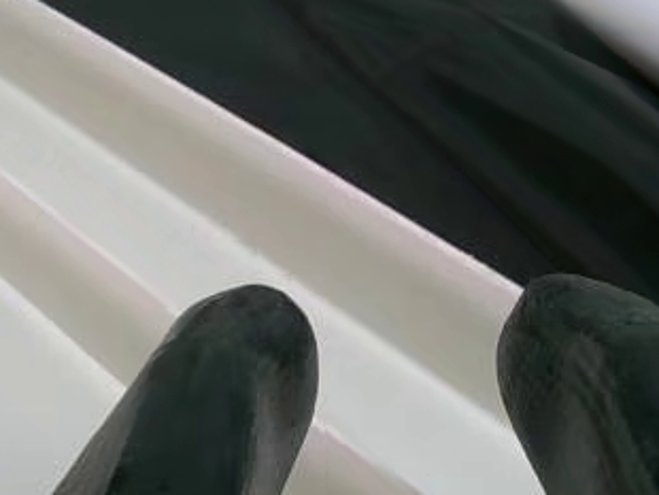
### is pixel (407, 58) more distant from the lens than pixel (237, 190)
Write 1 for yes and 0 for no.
1

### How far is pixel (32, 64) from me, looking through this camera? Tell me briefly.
The image puts pixel (32, 64) at a depth of 0.217 m.

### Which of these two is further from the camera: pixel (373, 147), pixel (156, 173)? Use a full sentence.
Depth comparison of pixel (373, 147) and pixel (156, 173): the farther is pixel (373, 147).

